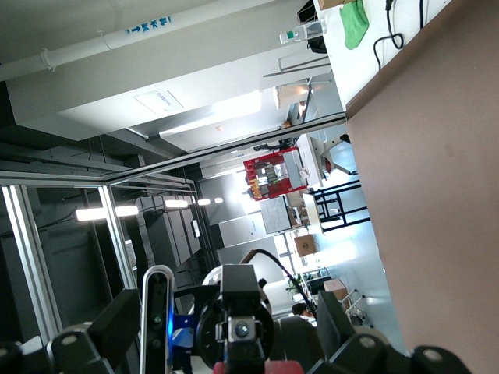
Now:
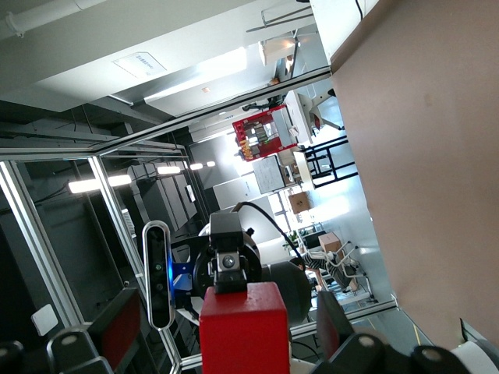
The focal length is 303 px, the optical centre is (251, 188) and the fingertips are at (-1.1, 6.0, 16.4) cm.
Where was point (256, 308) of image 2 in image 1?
out of view
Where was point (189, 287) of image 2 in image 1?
[189, 343]
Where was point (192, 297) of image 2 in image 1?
[193, 356]
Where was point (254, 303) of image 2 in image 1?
out of view
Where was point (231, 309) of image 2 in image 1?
out of view
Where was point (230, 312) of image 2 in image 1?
out of view
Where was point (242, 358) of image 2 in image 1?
out of view
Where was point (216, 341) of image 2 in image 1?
out of view
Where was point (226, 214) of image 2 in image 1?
[240, 266]
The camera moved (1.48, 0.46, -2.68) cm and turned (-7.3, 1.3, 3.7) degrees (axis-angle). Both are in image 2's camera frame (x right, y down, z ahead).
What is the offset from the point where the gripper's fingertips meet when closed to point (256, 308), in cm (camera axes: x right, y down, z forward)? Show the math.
In image 1: out of view, so can't triangulate
Estimated depth ≈ 16.0 cm
Right of the camera = (x - centre x) × depth / focal length = (256 - 251) × 16.0 / 303 = 0.3 cm
Down from the camera = (y - centre y) × depth / focal length = (308 - 188) × 16.0 / 303 = 6.3 cm
Offset = (right, down, depth) - fingertips = (0.3, 6.3, 16.0) - (-1.1, 6.0, 16.4) = (1.4, 0.3, -0.4) cm
Between the fingers? yes
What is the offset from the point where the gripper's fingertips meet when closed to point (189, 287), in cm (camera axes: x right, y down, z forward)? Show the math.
In image 1: (189, 343)
Lens distortion: small, but the point shifts too little to triangulate reliably
Estimated depth ≈ 31.0 cm
Right of the camera = (x - centre x) × depth / focal length = (189 - 251) × 31.0 / 303 = -6.3 cm
Down from the camera = (y - centre y) × depth / focal length = (287 - 188) × 31.0 / 303 = 10.1 cm
Offset = (right, down, depth) - fingertips = (-6.3, 10.1, 31.0) - (-1.1, 6.0, 16.4) = (-5.2, 4.1, 14.6) cm
Between the fingers? no
